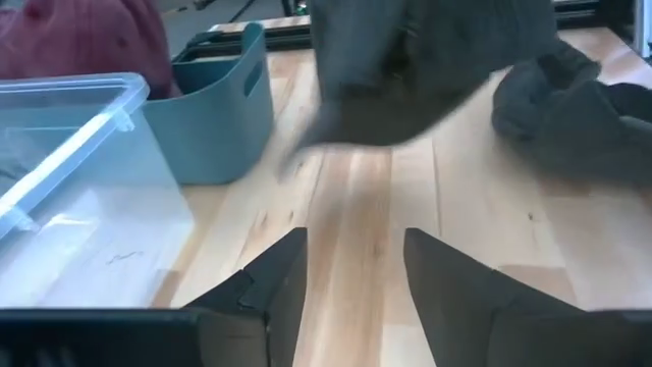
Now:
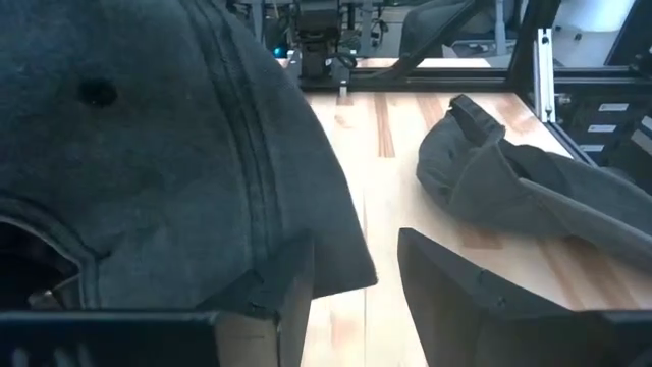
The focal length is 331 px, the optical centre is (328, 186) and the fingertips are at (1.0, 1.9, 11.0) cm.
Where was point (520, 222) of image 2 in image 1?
[617, 167]
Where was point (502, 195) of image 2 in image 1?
[600, 138]
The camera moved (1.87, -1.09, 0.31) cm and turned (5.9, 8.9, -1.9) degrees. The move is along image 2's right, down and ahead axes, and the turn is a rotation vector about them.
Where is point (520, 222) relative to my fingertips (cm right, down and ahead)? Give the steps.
In image 1: (617, 167)
Lens distortion: small, but the point shifts too little to triangulate reliably
Depth ≈ 29.6 cm
Right of the camera = (x − centre x) × depth ÷ focal length = (520 − 328) × 29.6 ÷ 331 = 17.2 cm
Down from the camera = (y − centre y) × depth ÷ focal length = (222 − 186) × 29.6 ÷ 331 = 3.2 cm
Offset = (right, down, depth) − fingertips = (17.2, 3.2, 29.6) − (1.0, 1.9, 11.0) = (16.2, 1.3, 18.6) cm
Between the fingers? no
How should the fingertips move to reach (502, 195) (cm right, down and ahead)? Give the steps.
In image 1: (600, 138)
Lens distortion: small
With the camera's turn undone = (600, 138) rotated by (-5.9, -8.9, 1.9) degrees = (522, 183)
Parallax in x = 522 − 502 = 20 px
Pixels from centre = 522 − 328 = 194 px
Depth = (focal length × move right − pixels from centre × move ahead) ÷ parallax = (331 × 1.87 − 194 × 0.31) ÷ 20 = (618.97 − 60.14) ÷ 20 = 558.83 ÷ 20 = 27.9 cm
Right of the camera = (x − centre x) × depth ÷ focal length = (502 − 328) × 27.9 ÷ 331 = 14.7 cm
Down from the camera = (y − centre y) × depth ÷ focal length = (195 − 186) × 27.9 ÷ 331 = 0.8 cm
Offset = (right, down, depth) − fingertips = (14.7, 0.8, 27.9) − (1.0, 1.9, 11.0) = (13.7, -1.1, 16.9) cm
Between the fingers? no
